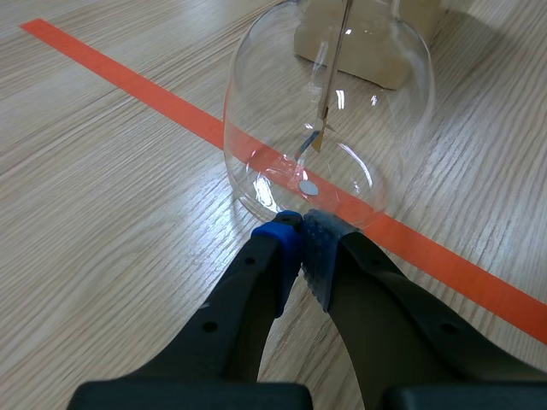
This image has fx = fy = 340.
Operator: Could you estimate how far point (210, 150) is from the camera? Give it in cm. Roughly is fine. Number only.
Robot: 21
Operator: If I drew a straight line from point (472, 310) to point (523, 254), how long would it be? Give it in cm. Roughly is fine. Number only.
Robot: 5
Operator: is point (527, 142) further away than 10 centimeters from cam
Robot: Yes
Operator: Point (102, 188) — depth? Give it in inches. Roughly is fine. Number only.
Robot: 7
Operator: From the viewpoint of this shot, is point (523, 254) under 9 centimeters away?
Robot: No
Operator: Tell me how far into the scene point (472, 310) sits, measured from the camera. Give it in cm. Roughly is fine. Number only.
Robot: 16
